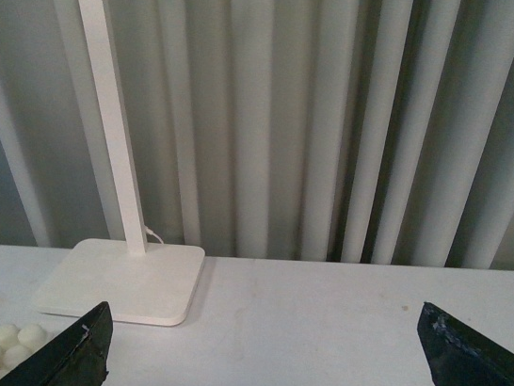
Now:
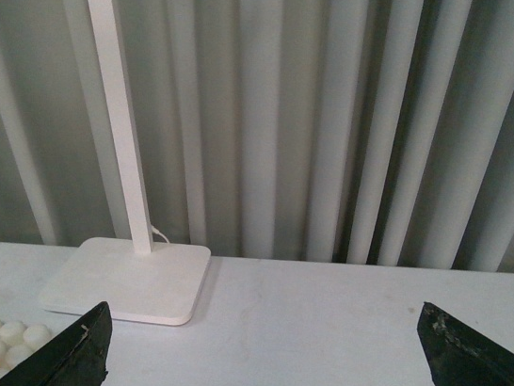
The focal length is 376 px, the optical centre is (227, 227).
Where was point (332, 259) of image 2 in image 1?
[327, 258]
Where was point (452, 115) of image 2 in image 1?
[443, 113]
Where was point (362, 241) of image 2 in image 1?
[356, 240]
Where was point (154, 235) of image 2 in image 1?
[148, 236]
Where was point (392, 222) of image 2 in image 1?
[385, 221]
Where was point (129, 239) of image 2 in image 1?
[123, 240]
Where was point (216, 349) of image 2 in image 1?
[210, 349]
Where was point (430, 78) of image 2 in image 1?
[421, 77]
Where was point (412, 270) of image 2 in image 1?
[406, 268]
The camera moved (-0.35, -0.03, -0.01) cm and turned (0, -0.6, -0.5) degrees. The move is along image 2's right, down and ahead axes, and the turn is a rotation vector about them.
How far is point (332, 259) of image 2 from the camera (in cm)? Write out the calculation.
In image 1: (327, 258)
Lens distortion: small
Without the rotation = (327, 258) rotated by (0, 0.6, 0.5) degrees = (331, 259)
Shift in x = 331 − 332 = -1 px, too small to triangulate
Depth ≈ 60.2 cm
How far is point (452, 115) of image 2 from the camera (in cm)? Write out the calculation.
In image 1: (443, 113)
Lens distortion: small
Without the rotation = (443, 113) rotated by (0, 0.6, 0.5) degrees = (449, 114)
Shift in x = 449 − 452 = -3 px, too small to triangulate
Depth ≈ 47.1 cm
